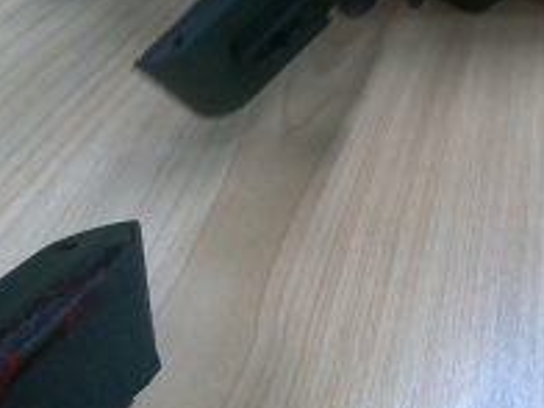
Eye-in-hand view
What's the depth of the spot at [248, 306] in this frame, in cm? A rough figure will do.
about 14 centimetres
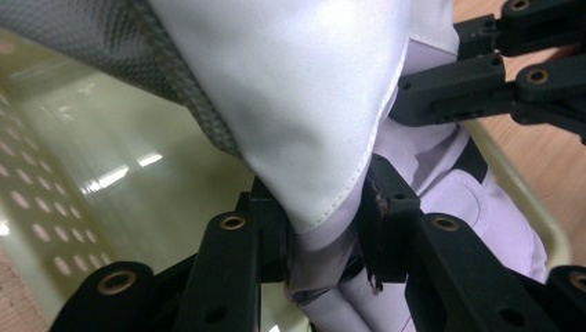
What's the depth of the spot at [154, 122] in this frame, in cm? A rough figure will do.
about 20 centimetres
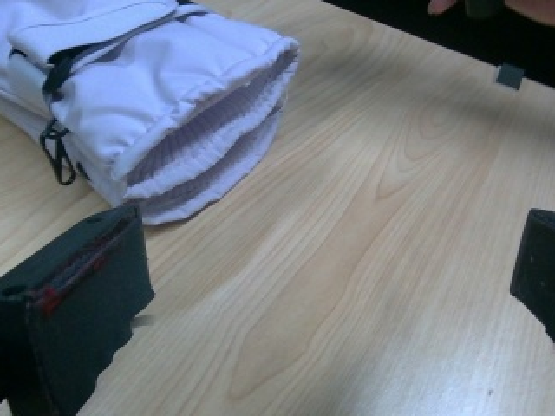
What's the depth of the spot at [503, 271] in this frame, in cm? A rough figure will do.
about 19 centimetres
